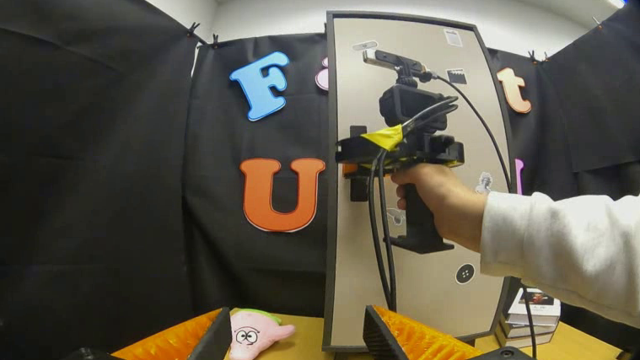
1. what depth is the tall cabinet at x=422, y=282 at
a) 20.5 cm
b) 44.1 cm
c) 94.8 cm
b
2. Which has more distance from the camera: the pink plush toy at x=254, y=333 or pixel x=191, y=127?
a) the pink plush toy at x=254, y=333
b) pixel x=191, y=127
b
3. What depth would a depth sensor at the camera report for pixel x=492, y=223?
a) 2.4 cm
b) 21.2 cm
c) 10.2 cm
d) 4.9 cm
b
4. what depth is pixel x=299, y=24 at
a) 294.3 cm
b) 143.6 cm
b
5. Next, the distance between the tall cabinet at x=422, y=282 and pixel x=179, y=2.
a) 204.7 cm
b) 126.6 cm
a
6. What is the true 3D distance from the pink plush toy at x=254, y=333 to pixel x=91, y=88?
a) 205.1 cm
b) 95.5 cm
b
7. i need the depth for pixel x=450, y=258
a) 17.9 cm
b) 28.1 cm
c) 69.0 cm
d) 44.0 cm
d
8. Report the point-to-point distance between pixel x=458, y=331 and pixel x=450, y=258.
a) 129.7 cm
b) 18.9 cm
c) 36.0 cm
d) 68.3 cm
b
